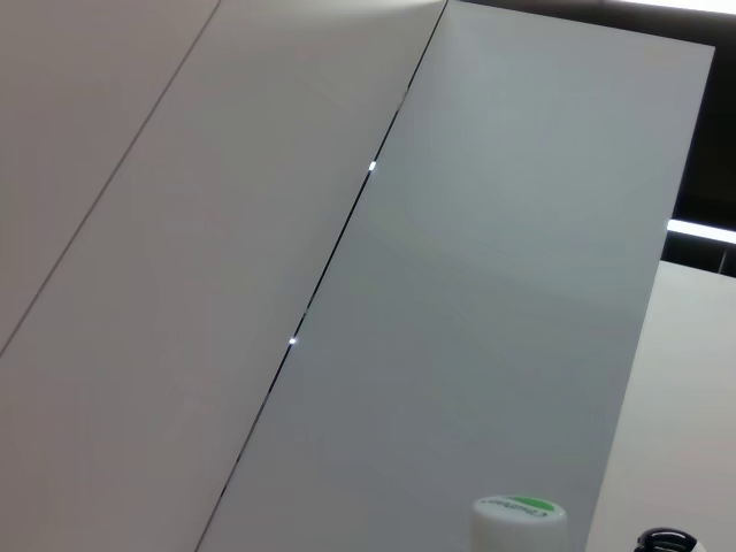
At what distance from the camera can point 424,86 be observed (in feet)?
3.407

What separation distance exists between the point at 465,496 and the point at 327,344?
24.7 centimetres

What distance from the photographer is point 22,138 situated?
463 millimetres

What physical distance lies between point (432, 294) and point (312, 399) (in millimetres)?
200

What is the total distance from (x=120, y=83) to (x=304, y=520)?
50.8cm

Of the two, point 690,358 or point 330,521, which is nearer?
point 330,521

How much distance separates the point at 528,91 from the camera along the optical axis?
1.001 meters

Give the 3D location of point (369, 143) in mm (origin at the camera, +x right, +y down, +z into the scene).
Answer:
(13, -186, 958)

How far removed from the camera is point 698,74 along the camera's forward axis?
96.6cm

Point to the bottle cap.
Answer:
[520, 520]

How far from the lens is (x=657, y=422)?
294.7 cm

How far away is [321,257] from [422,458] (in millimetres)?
284

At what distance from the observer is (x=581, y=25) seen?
3.401 ft

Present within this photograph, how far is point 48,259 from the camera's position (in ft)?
1.660

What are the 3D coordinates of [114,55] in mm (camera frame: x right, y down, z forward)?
(-180, -164, 518)

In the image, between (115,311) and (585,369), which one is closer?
(115,311)

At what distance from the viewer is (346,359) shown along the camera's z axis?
86.9 centimetres

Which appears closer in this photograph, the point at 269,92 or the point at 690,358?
the point at 269,92
